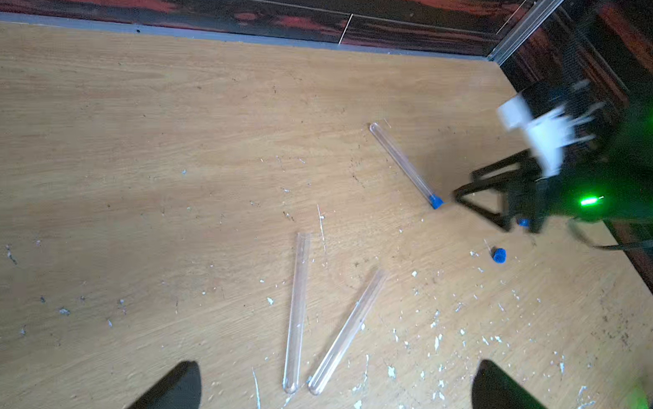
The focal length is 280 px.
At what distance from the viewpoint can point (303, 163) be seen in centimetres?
37.8

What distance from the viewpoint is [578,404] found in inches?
14.78

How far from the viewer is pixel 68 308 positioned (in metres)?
0.228

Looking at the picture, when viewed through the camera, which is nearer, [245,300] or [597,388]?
[245,300]

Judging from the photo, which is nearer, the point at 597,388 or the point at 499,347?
the point at 499,347

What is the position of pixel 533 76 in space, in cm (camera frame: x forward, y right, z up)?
(72.0, 52.6, 30.3)

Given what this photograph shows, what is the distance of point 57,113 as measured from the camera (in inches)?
11.50

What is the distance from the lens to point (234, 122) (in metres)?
0.366

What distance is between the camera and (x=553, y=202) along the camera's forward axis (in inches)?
11.95

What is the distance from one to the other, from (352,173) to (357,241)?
9.7 cm

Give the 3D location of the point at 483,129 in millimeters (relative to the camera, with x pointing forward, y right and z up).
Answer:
(594, 331, 146)

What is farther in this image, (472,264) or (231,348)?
(472,264)

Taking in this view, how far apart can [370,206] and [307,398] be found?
22.7 cm

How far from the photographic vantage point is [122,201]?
0.911ft

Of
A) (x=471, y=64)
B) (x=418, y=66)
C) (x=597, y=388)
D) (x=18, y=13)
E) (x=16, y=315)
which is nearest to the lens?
(x=16, y=315)

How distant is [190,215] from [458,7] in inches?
24.39

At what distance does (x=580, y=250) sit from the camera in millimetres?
540

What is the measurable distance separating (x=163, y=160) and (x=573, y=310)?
2.093ft

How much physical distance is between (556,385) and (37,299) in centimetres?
58.9

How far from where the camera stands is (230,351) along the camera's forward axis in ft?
0.836

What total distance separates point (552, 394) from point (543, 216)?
0.805ft

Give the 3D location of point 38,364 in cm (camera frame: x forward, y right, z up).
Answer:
(20.7, -21.3, -11.1)

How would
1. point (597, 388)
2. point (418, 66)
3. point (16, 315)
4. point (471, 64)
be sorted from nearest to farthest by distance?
point (16, 315), point (597, 388), point (418, 66), point (471, 64)
